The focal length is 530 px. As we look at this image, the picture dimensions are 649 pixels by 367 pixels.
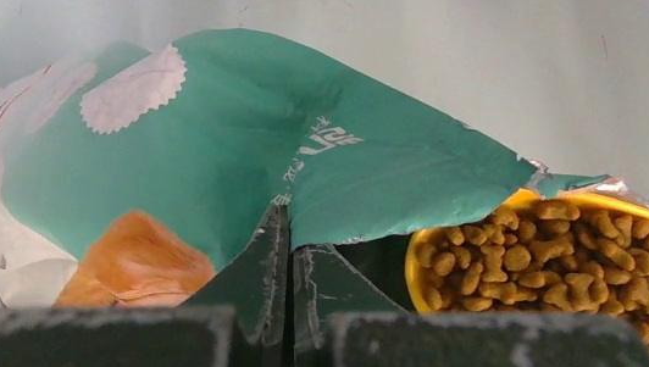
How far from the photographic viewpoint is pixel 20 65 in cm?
39.3

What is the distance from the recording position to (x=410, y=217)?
0.403ft

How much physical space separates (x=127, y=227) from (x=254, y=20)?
1.023 ft

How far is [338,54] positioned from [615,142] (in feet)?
1.004

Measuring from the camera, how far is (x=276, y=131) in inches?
6.91

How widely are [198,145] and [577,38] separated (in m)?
0.502

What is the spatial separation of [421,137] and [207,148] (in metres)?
0.075

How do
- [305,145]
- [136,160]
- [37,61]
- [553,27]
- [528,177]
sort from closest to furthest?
[528,177], [305,145], [136,160], [37,61], [553,27]

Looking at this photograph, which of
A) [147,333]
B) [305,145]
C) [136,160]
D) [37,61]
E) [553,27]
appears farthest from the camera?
[553,27]

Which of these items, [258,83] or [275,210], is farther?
[258,83]

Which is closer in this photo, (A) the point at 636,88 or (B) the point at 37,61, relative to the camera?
(B) the point at 37,61

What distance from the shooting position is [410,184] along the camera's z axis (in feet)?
0.428

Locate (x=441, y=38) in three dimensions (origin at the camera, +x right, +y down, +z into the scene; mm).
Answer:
(111, -140, 503)

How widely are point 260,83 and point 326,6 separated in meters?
0.320

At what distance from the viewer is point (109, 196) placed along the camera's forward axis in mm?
191

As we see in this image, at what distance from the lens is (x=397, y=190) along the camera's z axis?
0.130 m

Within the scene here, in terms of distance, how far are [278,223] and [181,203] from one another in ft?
0.200

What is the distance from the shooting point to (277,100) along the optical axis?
6.99 inches

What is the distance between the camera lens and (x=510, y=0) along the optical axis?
0.532 m

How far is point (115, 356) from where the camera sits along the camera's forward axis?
0.033 metres

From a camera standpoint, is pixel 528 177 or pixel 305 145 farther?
pixel 305 145

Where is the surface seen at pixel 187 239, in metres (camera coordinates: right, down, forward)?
(-0.046, 0.018, 0.174)

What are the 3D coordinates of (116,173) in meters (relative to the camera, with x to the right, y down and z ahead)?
(-0.077, -0.004, 0.190)
